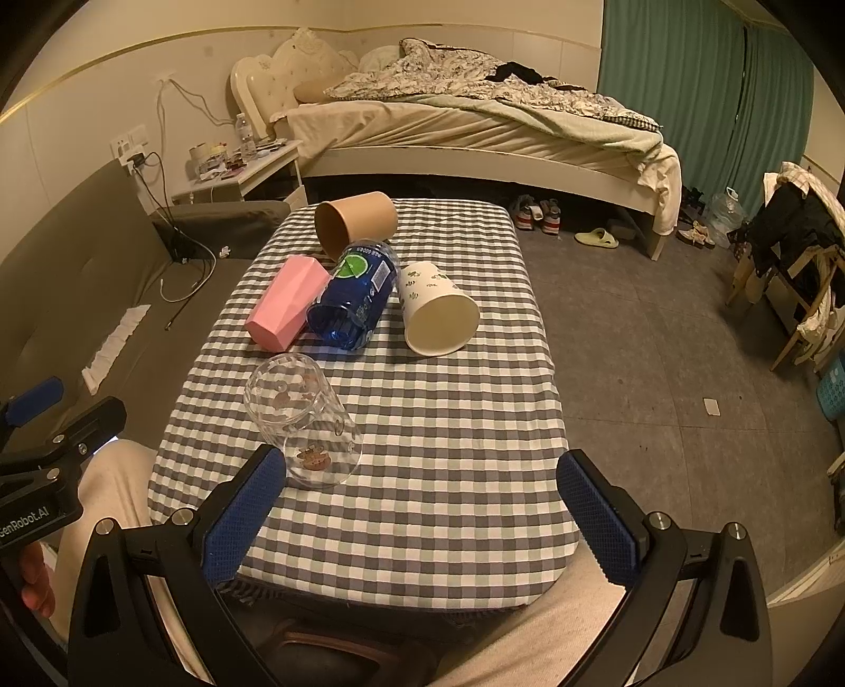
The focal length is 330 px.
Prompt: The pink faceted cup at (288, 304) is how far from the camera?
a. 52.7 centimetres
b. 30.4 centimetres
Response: b

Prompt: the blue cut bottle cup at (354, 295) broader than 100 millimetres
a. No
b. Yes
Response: a

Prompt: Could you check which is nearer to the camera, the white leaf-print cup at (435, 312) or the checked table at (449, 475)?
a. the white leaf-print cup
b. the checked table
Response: b

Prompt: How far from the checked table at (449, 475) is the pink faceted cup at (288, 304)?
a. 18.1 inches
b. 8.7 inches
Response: b

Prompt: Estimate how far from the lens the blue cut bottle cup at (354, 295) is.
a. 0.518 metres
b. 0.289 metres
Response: b

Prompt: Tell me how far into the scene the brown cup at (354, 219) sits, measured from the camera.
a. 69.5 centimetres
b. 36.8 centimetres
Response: b

